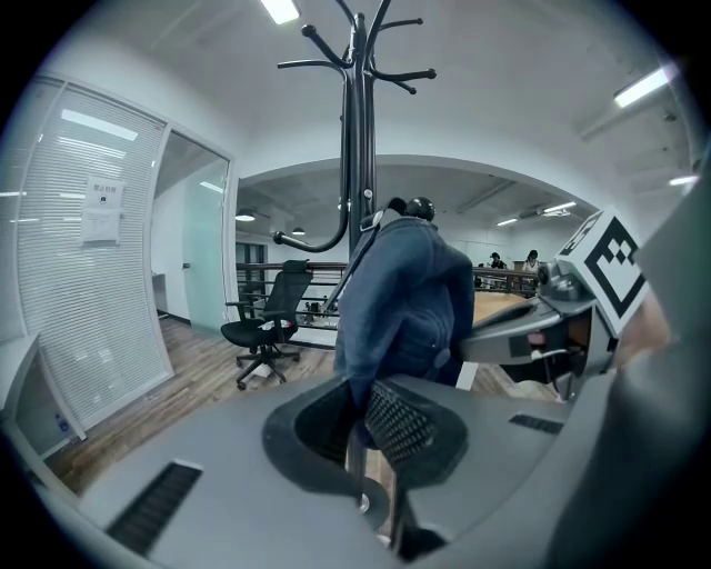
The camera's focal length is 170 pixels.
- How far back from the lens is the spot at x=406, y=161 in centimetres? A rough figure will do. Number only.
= 149
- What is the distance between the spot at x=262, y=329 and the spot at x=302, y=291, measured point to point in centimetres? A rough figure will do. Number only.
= 48
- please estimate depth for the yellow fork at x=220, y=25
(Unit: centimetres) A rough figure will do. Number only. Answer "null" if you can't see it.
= null
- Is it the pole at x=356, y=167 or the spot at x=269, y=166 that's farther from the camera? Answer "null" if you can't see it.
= spot at x=269, y=166
